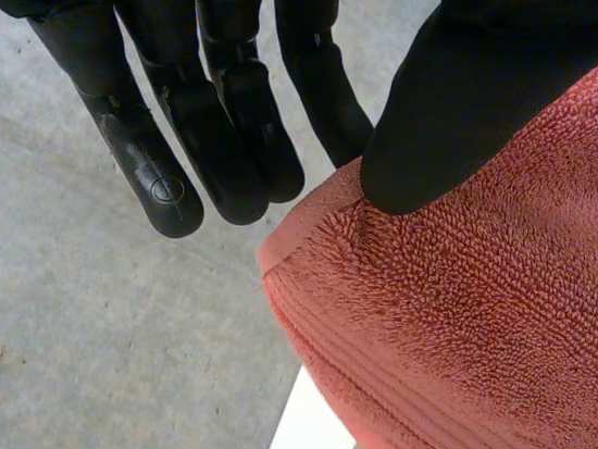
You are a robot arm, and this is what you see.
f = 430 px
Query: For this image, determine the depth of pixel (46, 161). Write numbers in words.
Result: Twenty-four inches
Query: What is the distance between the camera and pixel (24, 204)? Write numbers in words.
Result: Twenty-three inches
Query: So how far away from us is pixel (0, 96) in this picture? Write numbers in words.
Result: Twenty-four inches
